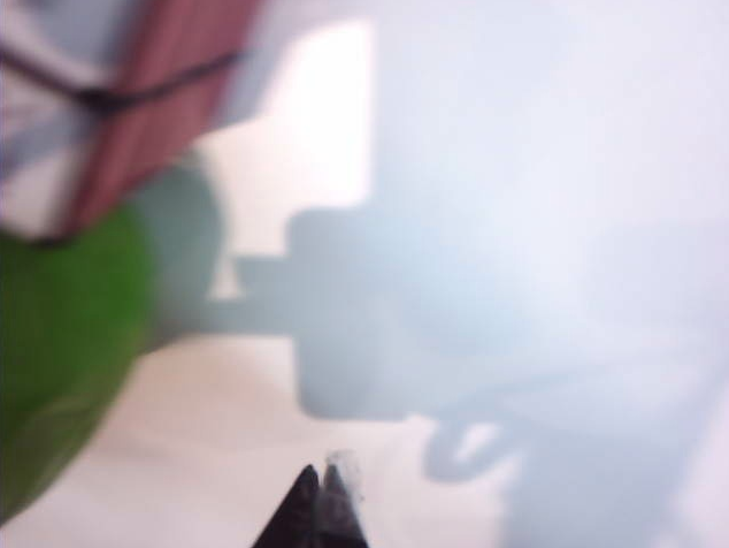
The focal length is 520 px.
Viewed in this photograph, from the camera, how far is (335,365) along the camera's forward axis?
14.5 centimetres

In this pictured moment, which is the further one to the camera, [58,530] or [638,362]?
[58,530]

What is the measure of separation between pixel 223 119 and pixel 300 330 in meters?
0.057

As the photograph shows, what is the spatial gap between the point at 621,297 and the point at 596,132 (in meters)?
0.043

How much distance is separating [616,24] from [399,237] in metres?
0.062

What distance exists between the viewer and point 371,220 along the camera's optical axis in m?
0.124

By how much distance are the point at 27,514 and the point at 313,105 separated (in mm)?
172

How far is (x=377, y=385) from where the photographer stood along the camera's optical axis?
0.485 ft

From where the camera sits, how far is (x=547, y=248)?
4.91 inches

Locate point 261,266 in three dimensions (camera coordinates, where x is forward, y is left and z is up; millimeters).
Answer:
(132, 26, 2)

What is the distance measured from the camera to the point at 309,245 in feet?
0.421

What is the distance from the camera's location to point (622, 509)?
0.552ft

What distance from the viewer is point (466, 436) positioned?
156mm

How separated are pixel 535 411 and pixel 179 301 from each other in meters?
0.103

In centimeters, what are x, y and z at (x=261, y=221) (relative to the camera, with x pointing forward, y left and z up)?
(12.6, 2.5, 1.3)

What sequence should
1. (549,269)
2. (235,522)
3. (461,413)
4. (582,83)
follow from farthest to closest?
(235,522) → (461,413) → (549,269) → (582,83)

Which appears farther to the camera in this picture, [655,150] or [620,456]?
[620,456]

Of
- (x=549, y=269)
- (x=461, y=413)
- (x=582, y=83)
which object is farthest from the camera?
(x=461, y=413)

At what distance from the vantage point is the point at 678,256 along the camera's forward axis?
12.4cm

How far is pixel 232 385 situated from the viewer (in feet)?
0.493

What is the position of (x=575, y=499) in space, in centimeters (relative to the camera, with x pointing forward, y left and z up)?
(16.7, -6.7, -7.2)

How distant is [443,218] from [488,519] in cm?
10.9

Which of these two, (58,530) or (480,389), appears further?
(58,530)
